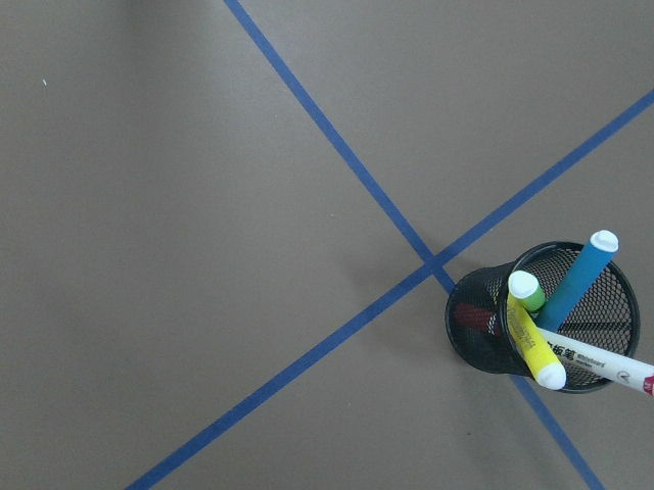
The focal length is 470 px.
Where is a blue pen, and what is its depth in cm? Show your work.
Pixel: (594, 257)
Edge pixels: (567, 273), (587, 288)
Size in the image = √((587 − 567)² + (288 − 273)²) = 25 px
Actual size ≈ 1.4 cm
Depth = focal length × actual size / size in the image = 470 × 1.4 / 25 = 26.3 cm
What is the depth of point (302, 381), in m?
0.351
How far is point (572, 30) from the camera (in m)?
0.431
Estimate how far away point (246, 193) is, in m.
0.370
